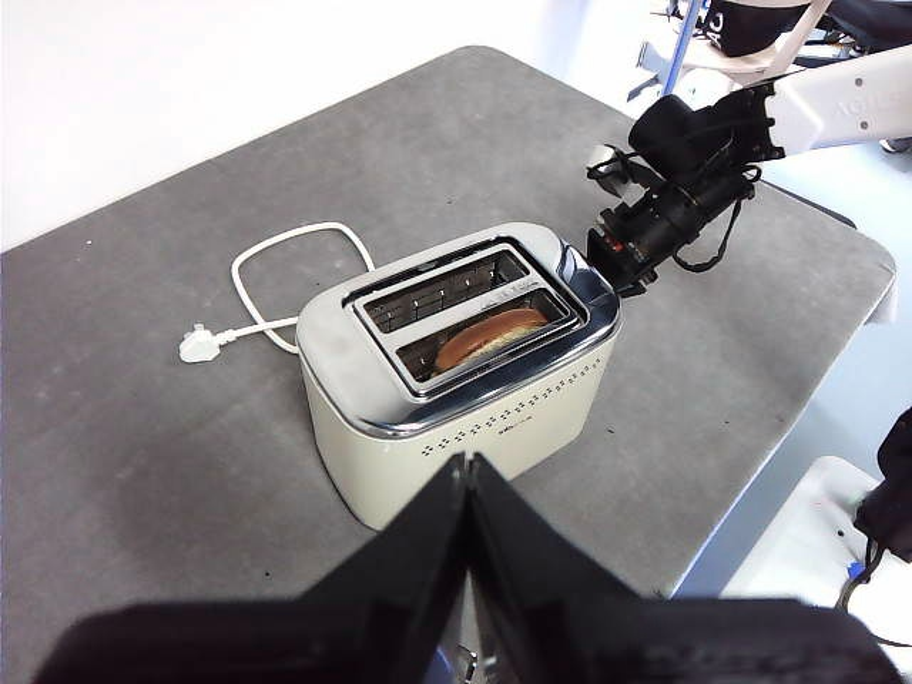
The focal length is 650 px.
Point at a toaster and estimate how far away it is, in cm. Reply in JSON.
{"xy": [391, 412], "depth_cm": 43.5}
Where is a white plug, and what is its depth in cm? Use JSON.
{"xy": [201, 345], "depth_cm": 66.1}
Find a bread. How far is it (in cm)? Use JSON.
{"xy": [492, 334], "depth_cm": 48.2}
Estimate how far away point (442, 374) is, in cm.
45.8
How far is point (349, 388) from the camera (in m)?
0.444
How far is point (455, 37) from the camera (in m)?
1.131
